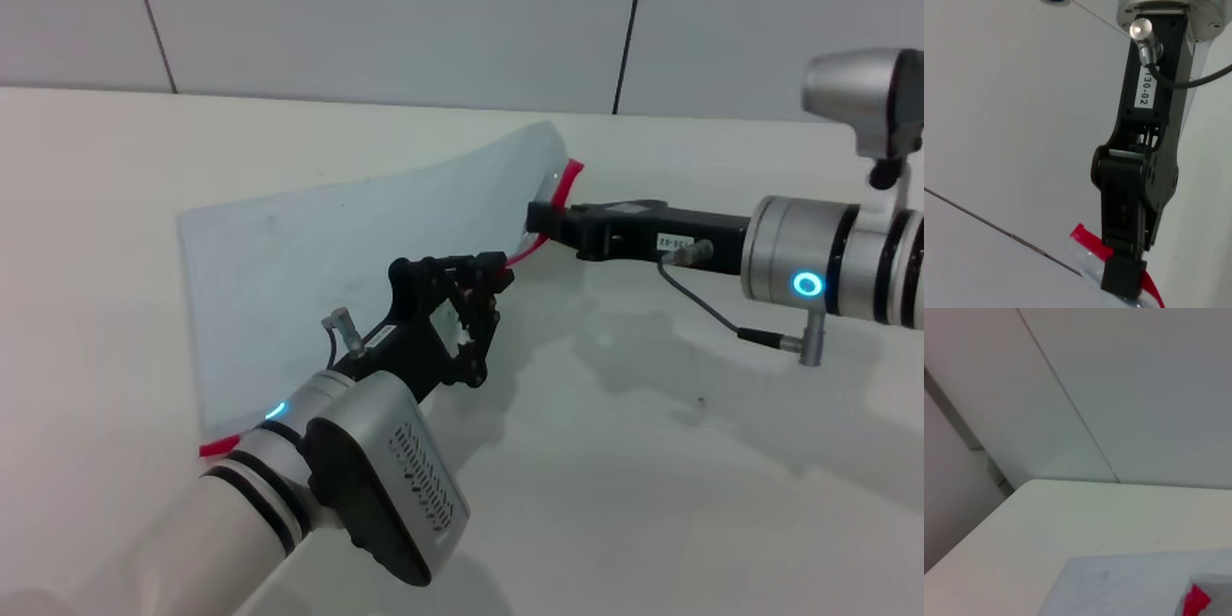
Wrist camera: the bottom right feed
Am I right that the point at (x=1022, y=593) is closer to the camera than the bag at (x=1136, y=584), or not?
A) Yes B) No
B) No
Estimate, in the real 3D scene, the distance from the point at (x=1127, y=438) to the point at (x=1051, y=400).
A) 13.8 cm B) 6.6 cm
A) 13.8 cm
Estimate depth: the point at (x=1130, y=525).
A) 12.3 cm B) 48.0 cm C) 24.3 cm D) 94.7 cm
B) 48.0 cm
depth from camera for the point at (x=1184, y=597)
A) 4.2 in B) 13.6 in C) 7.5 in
B) 13.6 in
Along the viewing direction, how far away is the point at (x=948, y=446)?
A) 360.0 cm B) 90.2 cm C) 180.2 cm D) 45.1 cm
B) 90.2 cm
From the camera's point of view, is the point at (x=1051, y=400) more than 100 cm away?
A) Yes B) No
B) No
